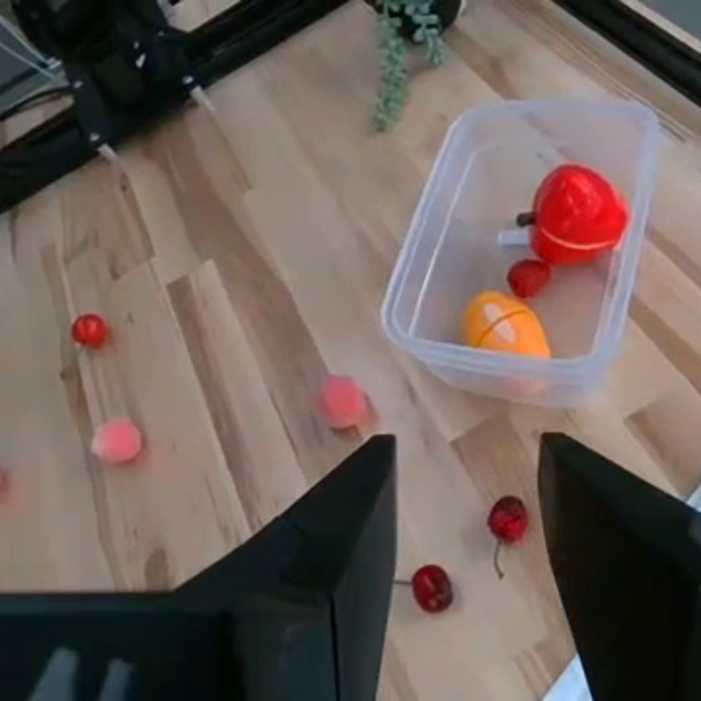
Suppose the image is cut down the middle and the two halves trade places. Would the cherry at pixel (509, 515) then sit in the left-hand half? yes
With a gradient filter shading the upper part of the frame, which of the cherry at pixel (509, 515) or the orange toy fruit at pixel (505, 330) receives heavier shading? the orange toy fruit
